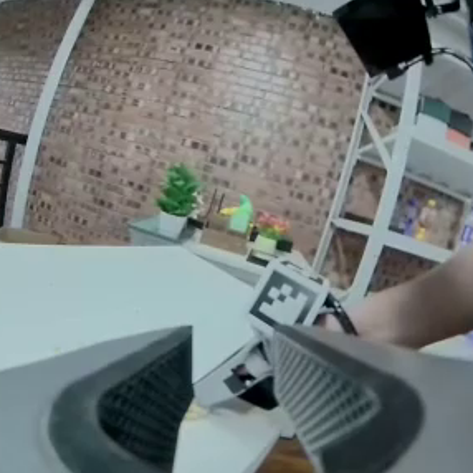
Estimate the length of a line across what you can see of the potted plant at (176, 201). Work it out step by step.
Real size ≈ 26.7 cm
Endpoints: (165, 236), (188, 168)
Size in the image = sqrt((188 - 165)^2 + (236 - 168)^2) = 72 px
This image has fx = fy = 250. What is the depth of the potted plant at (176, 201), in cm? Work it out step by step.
Depth = focal length * real size / size in the image = 250 * 26.7 / 72 = 92.7 cm
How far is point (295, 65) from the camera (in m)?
1.43
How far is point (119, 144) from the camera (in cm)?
159.7
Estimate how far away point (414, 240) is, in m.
0.80
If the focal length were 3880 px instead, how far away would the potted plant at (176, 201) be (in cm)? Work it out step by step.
Depth = focal length * real size / size in the image = 3880 * 26.7 / 72 = 1438.8 cm
